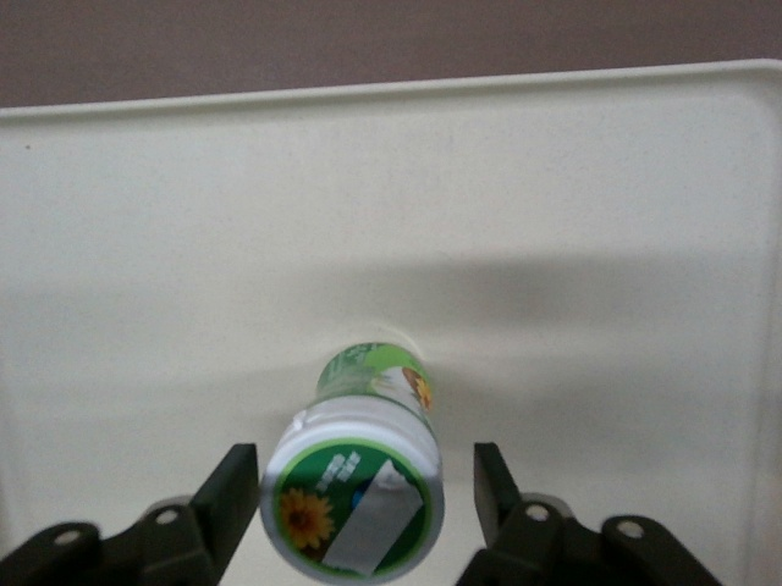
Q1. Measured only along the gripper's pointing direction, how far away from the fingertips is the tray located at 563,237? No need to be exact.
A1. Roughly 6cm ahead of the tips.

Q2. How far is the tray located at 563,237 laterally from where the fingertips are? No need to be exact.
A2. Approximately 8cm to the right.

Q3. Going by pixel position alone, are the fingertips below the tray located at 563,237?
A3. Yes.

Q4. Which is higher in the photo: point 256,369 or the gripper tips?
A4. Point 256,369 is higher in the photo.

